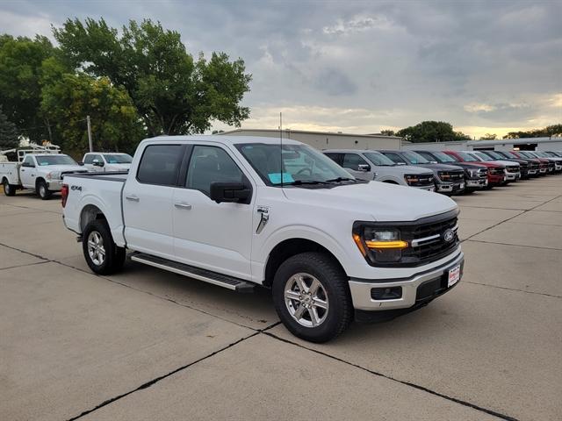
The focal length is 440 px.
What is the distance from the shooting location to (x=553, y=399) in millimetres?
2930

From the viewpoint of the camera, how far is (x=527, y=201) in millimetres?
14016

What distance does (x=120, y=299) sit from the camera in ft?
16.3

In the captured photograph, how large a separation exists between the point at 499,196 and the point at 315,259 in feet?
47.3

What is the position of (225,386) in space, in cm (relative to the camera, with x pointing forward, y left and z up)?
(313, 40, -126)

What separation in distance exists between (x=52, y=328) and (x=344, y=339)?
2758mm

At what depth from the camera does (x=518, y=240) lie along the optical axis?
26.0ft

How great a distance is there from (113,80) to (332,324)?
46.7 m

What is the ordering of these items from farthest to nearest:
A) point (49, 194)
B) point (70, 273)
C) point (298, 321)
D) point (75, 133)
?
point (75, 133), point (49, 194), point (70, 273), point (298, 321)

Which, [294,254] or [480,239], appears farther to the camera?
[480,239]

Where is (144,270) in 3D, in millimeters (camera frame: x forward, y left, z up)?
(6215, 1936, -853)

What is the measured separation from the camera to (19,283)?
5637mm

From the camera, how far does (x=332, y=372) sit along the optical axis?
10.9ft

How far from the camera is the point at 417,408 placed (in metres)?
2.85

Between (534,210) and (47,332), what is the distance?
1180 cm

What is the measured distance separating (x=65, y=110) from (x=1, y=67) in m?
21.4

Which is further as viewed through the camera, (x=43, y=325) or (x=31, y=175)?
(x=31, y=175)

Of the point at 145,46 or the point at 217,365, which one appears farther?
the point at 145,46

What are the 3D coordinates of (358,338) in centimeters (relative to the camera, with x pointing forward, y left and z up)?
(390, -69, -115)

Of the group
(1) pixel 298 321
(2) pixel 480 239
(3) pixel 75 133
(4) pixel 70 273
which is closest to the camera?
(1) pixel 298 321

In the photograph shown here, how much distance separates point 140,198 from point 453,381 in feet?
12.5

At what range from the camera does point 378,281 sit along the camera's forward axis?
11.2ft

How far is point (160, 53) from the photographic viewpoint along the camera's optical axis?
42625mm
